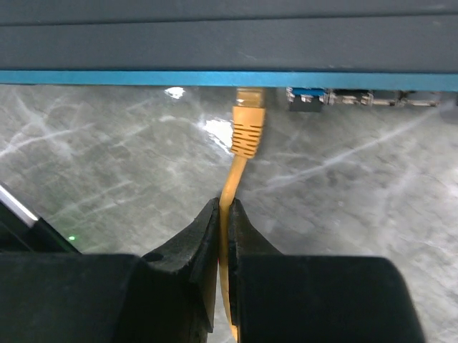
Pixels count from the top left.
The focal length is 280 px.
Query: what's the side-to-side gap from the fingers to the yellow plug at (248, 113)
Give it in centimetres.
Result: Around 1.1 centimetres to the right.
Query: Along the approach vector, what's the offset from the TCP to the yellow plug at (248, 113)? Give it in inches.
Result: Roughly 0.6 inches.
